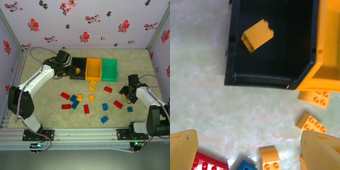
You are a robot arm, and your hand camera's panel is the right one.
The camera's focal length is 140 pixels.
**Please check if the tilted yellow lego seen at <257, 35>'s width goes beyond 8 centimeters. Write 1 for yes and 0 for no.**
0

**Tell me how far into the scene the tilted yellow lego seen at <257, 35> sits, measured from the camera. Round it.**
The camera is 22 centimeters from the tilted yellow lego seen at <257, 35>.

**How long is it, the tilted yellow lego seen at <257, 35>? Round it.**
About 5 centimeters, I think.

